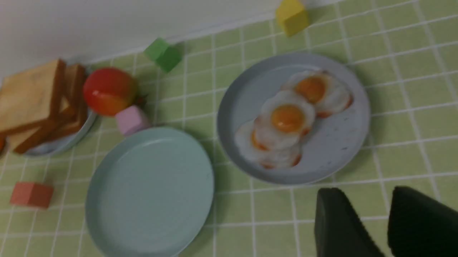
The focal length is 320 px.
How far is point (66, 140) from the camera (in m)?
0.53
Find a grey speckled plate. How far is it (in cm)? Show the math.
Position in the image: (334, 140)
Endpoints: (220, 104), (367, 133)
Apparent size = √((367 − 220)² + (133 − 104)²) = 150 px
True size ≈ 18.8 cm
Depth = focal length × true size / apparent size = 320 × 18.8 / 150 = 40.1 cm
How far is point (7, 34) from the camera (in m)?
0.55
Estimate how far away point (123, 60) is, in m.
0.57
